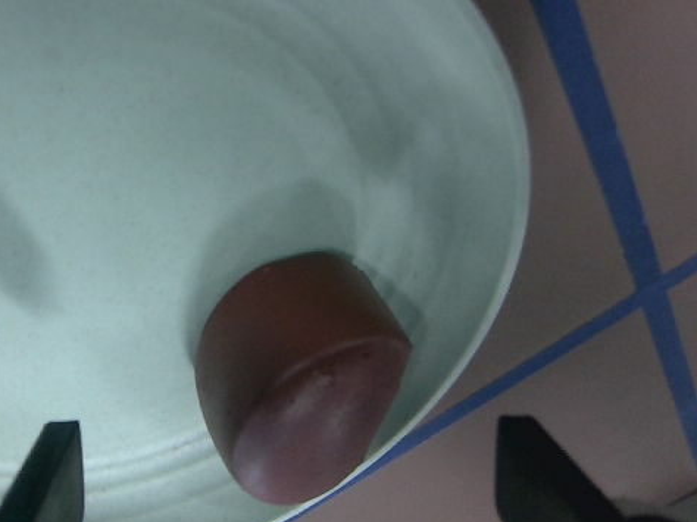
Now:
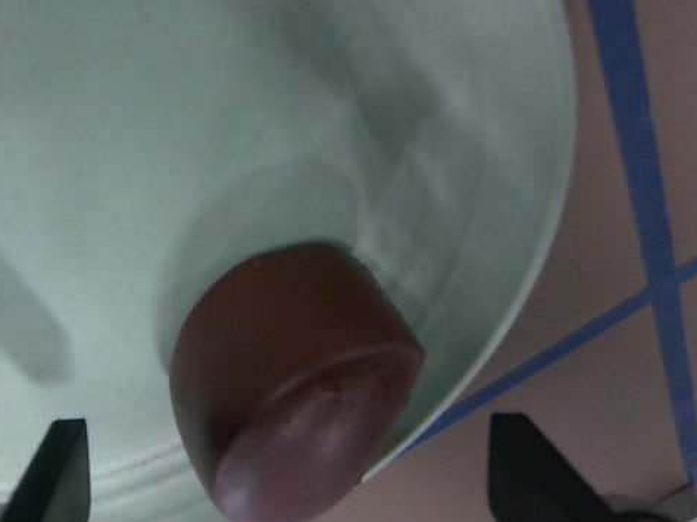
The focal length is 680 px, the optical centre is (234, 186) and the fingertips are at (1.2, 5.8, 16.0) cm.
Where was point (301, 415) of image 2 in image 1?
[303, 397]
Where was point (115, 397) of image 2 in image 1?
[148, 388]
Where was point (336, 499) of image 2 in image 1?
[341, 475]
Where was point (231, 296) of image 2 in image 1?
[245, 297]
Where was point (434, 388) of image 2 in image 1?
[430, 379]
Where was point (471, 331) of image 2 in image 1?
[458, 328]
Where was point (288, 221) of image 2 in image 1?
[294, 234]
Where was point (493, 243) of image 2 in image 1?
[471, 251]
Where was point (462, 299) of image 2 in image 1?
[449, 300]
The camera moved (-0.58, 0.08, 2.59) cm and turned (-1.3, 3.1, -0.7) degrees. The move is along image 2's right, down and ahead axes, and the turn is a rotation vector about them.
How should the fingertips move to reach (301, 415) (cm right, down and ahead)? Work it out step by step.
Match in image 1: (303, 397)
Lens distortion: small
Corrected for the turn = (303, 397) rotated by (1.3, -3.1, 0.7) degrees = (263, 380)
Parallax in x = 263 - 301 = -38 px
Pixels from centre = 263 - 234 = 29 px
Depth = (focal length * move right - pixels from centre * move ahead) / parallax = (680 * (-0.58) - 29 * 2.59) / (-38) = (-394.4 - 75.11) / (-38) = -469.51 / (-38) = 12.4 cm
Right of the camera = (x - centre x) * depth / focal length = (301 - 234) * 12.4 / 680 = 1.2 cm
Down from the camera = (y - centre y) * depth / focal length = (415 - 186) * 12.4 / 680 = 4.2 cm
From the fingertips = (right, down, depth) - fingertips = (1.2, 4.2, 12.4) - (1.2, 5.8, 16.0) = (0.0, -1.6, -3.6) cm
If I closed now, would that point be between the fingertips? no
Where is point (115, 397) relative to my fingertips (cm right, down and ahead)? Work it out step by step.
Match in image 1: (148, 388)
Lens distortion: small
Corrected for the turn = (148, 388) rotated by (1.3, -3.1, 0.7) degrees = (109, 372)
Parallax in y = 372 - 397 = -25 px
Pixels from centre = 372 - 186 = 186 px
Depth = (focal length * move down - pixels from centre * move ahead) / parallax = (680 * 0.08 - 186 * 2.59) / (-25) = (54.4 - 481.74) / (-25) = -427.34 / (-25) = 17.1 cm
Right of the camera = (x - centre x) * depth / focal length = (115 - 234) * 17.1 / 680 = -3.0 cm
Down from the camera = (y - centre y) * depth / focal length = (397 - 186) * 17.1 / 680 = 5.3 cm
From the fingertips = (right, down, depth) - fingertips = (-3.0, 5.3, 17.1) - (1.2, 5.8, 16.0) = (-4.2, -0.5, 1.1) cm
If I closed now, would that point be between the fingertips? maybe
